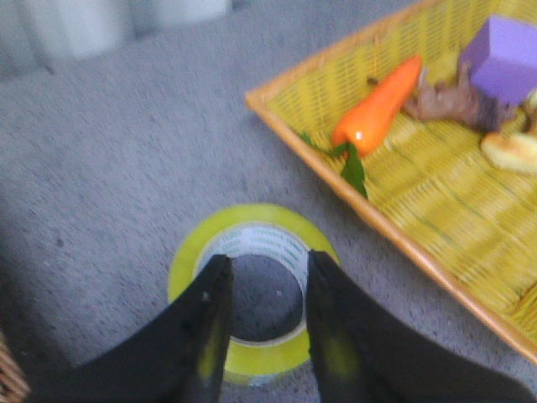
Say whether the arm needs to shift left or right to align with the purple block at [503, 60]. right
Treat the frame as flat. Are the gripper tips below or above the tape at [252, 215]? below
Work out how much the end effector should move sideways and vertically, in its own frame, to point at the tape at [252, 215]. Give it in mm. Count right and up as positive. -8, -47
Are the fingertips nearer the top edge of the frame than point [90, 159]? no
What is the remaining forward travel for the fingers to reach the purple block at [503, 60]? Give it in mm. 299
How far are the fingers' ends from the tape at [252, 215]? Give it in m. 0.166
